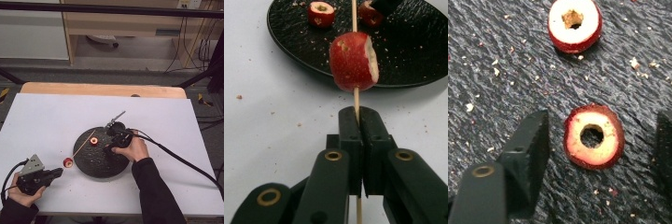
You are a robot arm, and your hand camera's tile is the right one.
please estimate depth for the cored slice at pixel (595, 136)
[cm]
11.6 cm.
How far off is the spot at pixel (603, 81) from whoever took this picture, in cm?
12.9 cm.
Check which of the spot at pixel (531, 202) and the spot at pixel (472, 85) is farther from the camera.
The spot at pixel (472, 85).
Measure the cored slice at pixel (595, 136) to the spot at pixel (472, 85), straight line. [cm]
7.7 cm.
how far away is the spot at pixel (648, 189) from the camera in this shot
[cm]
11.4 cm.
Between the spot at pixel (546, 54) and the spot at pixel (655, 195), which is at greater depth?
The spot at pixel (546, 54).
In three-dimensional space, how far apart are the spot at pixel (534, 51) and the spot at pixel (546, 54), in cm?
0.7 cm.
